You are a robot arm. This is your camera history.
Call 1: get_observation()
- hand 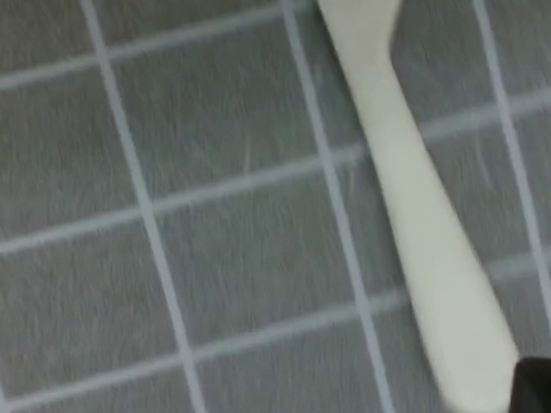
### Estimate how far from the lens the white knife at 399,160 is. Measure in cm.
21.7 centimetres

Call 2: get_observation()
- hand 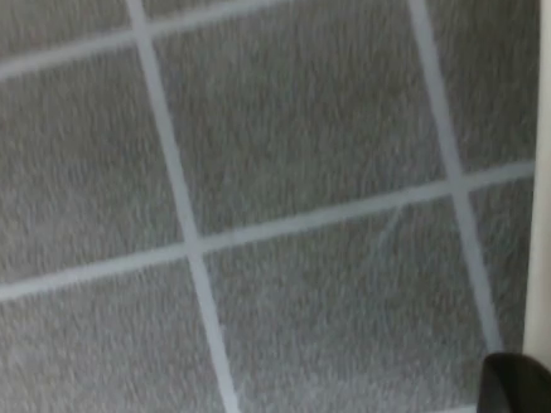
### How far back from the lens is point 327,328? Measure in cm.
15.5 centimetres

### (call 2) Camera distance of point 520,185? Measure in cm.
15.0 centimetres

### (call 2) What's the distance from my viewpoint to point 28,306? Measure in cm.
16.4 centimetres

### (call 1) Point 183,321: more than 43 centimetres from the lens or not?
no

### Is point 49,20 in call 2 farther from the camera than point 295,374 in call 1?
no

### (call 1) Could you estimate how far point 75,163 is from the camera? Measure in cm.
21.3 centimetres

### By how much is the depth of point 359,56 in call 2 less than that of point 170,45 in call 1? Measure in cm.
5.9 centimetres

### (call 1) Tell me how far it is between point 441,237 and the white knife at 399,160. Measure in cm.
2.5 centimetres

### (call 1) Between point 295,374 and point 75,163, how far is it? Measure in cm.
8.7 centimetres

